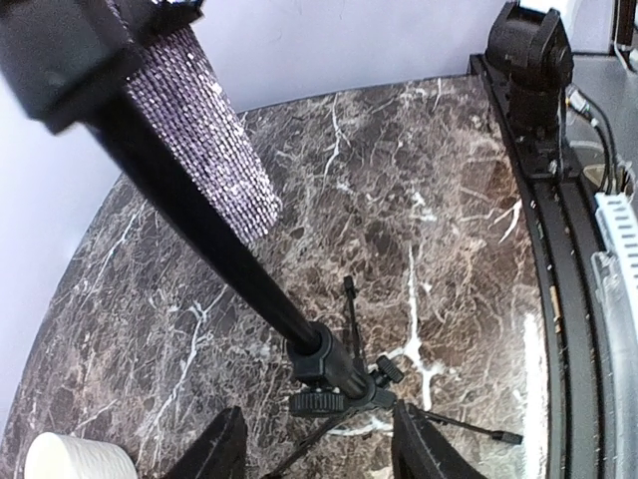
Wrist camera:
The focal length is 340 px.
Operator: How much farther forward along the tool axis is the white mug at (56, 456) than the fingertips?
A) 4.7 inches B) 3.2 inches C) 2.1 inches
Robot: C
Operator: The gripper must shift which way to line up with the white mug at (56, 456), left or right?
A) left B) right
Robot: A
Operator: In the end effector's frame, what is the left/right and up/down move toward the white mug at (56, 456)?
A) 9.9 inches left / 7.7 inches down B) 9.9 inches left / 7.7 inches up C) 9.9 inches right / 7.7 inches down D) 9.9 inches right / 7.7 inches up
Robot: A
